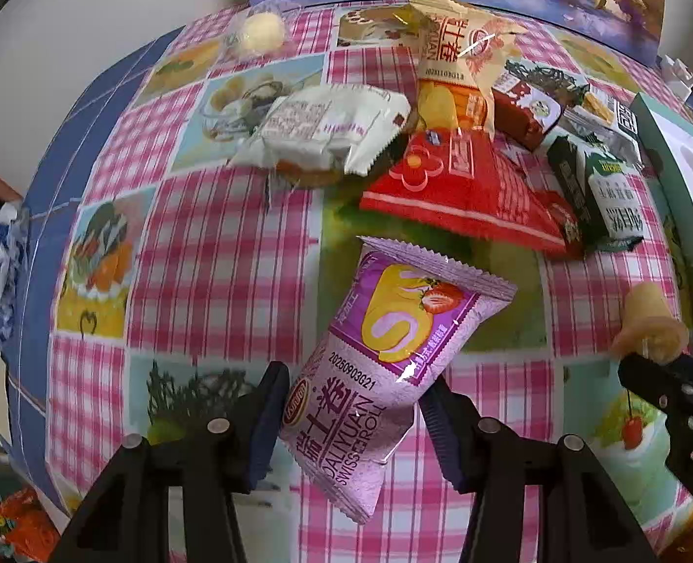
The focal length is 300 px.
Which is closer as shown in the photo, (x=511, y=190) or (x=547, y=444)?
(x=547, y=444)

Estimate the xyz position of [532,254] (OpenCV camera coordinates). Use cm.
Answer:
(9.6, -1.5, 13.4)

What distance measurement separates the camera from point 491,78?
0.395 ft

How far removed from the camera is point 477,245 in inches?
5.51

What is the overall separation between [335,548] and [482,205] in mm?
163

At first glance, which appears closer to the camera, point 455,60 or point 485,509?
point 485,509

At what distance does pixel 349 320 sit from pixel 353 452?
0.043 metres

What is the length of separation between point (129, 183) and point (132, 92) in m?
0.202

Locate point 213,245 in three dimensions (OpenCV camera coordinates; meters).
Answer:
(-0.077, -0.021, 0.162)

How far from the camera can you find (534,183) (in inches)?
5.72

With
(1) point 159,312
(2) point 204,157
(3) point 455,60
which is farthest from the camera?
(2) point 204,157

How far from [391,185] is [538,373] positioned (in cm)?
10.9

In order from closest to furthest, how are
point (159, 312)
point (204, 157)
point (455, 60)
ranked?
point (455, 60), point (159, 312), point (204, 157)

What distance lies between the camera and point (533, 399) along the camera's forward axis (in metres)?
0.114

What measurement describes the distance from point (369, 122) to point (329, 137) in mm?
20

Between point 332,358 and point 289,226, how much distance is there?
8.8 centimetres

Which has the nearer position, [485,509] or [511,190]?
[485,509]

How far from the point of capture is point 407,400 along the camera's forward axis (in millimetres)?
86

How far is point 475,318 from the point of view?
0.092 m

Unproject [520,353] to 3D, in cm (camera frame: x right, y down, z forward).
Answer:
(8.2, 3.3, 12.2)

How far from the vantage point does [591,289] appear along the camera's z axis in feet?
0.405

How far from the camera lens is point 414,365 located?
87 millimetres

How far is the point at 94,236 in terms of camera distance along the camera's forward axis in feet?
0.617
